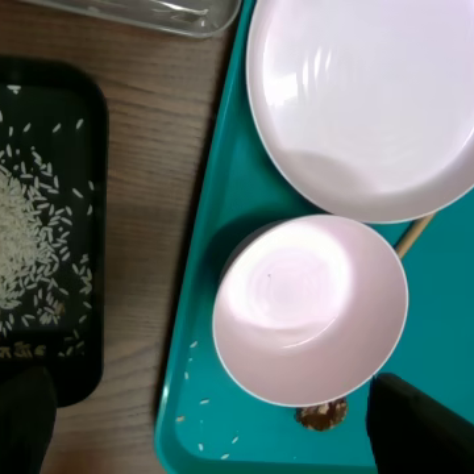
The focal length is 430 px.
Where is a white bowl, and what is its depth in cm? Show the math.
Pixel: (312, 291)
Edge pixels: (310, 216), (310, 404)
Apparent span = 404 − 216 = 188 px
Physical span ≈ 11.7 cm
Depth = focal length × physical span / apparent span = 430 × 11.7 / 188 = 26.8 cm
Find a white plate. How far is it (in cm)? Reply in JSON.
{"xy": [391, 79], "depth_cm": 26.7}
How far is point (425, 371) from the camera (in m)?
0.333
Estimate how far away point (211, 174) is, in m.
0.252
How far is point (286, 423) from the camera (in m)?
0.319
